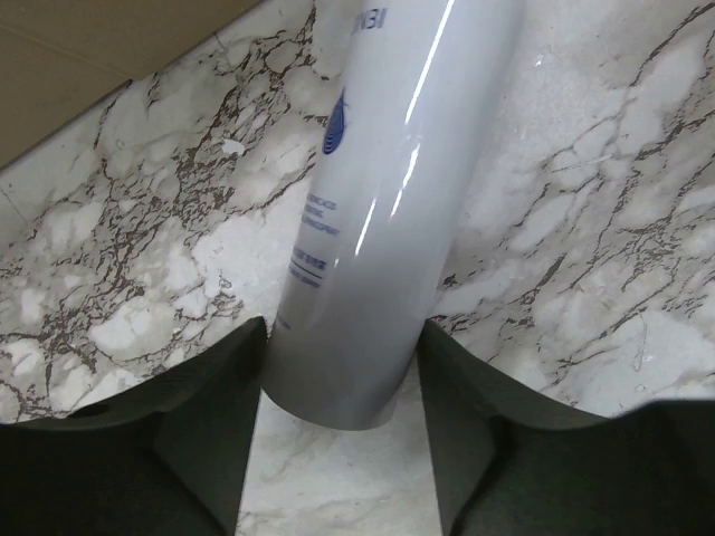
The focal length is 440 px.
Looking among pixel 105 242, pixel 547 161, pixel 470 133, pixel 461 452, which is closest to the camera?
pixel 461 452

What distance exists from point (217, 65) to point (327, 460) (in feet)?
0.497

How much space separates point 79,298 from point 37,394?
5.1 centimetres

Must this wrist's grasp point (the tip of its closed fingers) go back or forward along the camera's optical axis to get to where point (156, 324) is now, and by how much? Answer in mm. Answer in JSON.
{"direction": "forward", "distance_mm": 24}

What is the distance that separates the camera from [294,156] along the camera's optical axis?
0.153 m

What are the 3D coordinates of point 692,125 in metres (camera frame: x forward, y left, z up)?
(0.130, -0.100, 0.045)

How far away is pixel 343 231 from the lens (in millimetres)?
112

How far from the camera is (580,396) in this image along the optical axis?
0.485 ft

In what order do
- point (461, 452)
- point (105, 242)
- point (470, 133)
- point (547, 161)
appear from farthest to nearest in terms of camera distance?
point (105, 242)
point (547, 161)
point (470, 133)
point (461, 452)

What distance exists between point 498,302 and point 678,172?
0.067 m

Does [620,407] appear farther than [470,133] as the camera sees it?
Yes

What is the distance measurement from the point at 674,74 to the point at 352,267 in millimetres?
113

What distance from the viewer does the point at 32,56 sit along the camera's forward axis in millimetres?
115

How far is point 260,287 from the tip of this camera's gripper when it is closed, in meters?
0.036

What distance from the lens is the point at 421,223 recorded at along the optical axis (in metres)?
0.113

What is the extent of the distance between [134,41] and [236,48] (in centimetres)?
3.4

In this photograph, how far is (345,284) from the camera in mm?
114

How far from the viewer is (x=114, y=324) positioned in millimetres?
177

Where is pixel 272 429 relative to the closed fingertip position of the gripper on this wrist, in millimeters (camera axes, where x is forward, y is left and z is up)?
(22, 28, -42)

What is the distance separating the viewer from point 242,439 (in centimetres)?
11.8

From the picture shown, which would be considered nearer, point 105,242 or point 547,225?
point 547,225

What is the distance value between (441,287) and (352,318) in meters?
0.047

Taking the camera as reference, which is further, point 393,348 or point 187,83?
point 187,83

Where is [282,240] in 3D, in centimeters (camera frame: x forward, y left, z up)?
(15.9, 2.9, 1.2)

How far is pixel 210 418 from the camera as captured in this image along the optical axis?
9.3cm

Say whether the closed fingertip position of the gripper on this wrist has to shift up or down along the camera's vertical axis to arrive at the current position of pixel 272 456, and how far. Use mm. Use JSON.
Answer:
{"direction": "down", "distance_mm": 54}

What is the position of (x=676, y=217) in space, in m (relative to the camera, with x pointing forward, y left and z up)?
(0.135, -0.098, 0.018)
